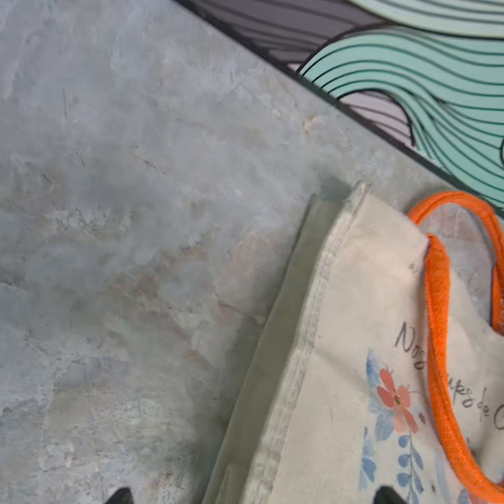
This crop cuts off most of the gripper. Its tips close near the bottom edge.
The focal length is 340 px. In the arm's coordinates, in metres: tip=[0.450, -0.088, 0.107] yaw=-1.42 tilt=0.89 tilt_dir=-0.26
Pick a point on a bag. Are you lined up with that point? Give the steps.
Bag: at (327, 456)
Going straight down, the gripper lands at: (171, 461)
Error right in the picture ≈ 0.085 m
Error up in the picture ≈ 0.000 m
Picture right, in the arm's axes = (cos(yaw), sin(yaw)) = (cos(-1.42), sin(-1.42)) = (0.150, -0.989)
Picture up, in the arm's axes = (-sin(yaw), cos(yaw)) = (0.989, 0.150)
Move = error right × picture right + error up × picture up = 0.085 × (0.150, -0.989) + 0.000 × (0.989, 0.150) = (0.013, -0.084) m
New position = tip + move = (0.450, -0.088) + (0.013, -0.084) = (0.463, -0.172) m
Length of the move = √(0.013² + (-0.084)²) = 0.085 m
Lined up (within 0.02 m)? 0.085 ≥ 0.02, so no
